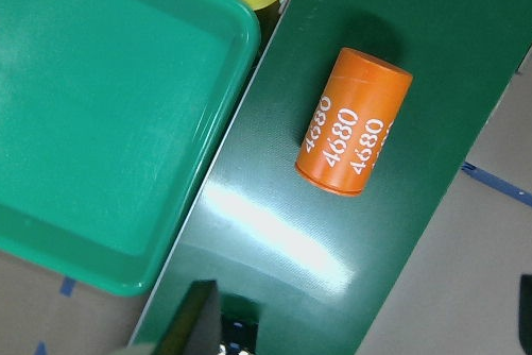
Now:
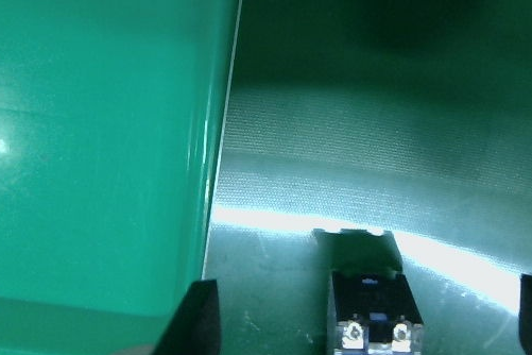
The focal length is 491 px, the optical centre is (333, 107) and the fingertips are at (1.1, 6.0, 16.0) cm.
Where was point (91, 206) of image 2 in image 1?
[112, 176]
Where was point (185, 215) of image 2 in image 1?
[169, 198]
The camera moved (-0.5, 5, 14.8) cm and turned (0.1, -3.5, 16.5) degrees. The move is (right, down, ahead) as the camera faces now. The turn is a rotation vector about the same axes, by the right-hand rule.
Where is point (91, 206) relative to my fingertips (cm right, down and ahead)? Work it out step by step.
Match in image 1: (112, 176)
Lens distortion: small
With the camera's turn undone = (112, 176) rotated by (-0.1, 3.5, -16.5) degrees = (175, 230)
Disparity in x = 175 − 91 = 84 px
Pixels from centre = 175 − 333 = -158 px
Depth = (focal length × move right − pixels from centre × move ahead) / disparity = (491 × (-0.5) − (-158) × 14.8) / 84 = (-245.5 − (-2338.4)) / 84 = 2092.9 / 84 = 24.9 cm
Right of the camera = (x − centre x) × depth / focal length = (91 − 333) × 24.9 / 491 = -12.3 cm
Down from the camera = (y − centre y) × depth / focal length = (206 − 107) × 24.9 / 491 = 5.0 cm
From the fingertips = (right, down, depth) − fingertips = (-12.3, 5.0, 24.9) − (1.1, 6.0, 16.0) = (-13.4, -1.0, 8.9) cm
Would closing now pinch that exact spot? no
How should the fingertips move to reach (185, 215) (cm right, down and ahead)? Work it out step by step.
Match in image 1: (169, 198)
Lens distortion: small
With the camera's turn undone = (169, 198) rotated by (-0.1, 3.5, -16.5) degrees = (233, 235)
Disparity in x = 233 − 185 = 48 px
Pixels from centre = 233 − 333 = -100 px
Depth = (focal length × move right − pixels from centre × move ahead) / disparity = (491 × (-0.5) − (-100) × 14.8) / 48 = (-245.5 − (-1480)) / 48 = 1234.5 / 48 = 25.7 cm
Right of the camera = (x − centre x) × depth / focal length = (185 − 333) × 25.7 / 491 = -7.7 cm
Down from the camera = (y − centre y) × depth / focal length = (215 − 107) × 25.7 / 491 = 5.7 cm
From the fingertips = (right, down, depth) − fingertips = (-7.7, 5.7, 25.7) − (1.1, 6.0, 16.0) = (-8.8, -0.3, 9.7) cm
Would closing now pinch that exact spot? no
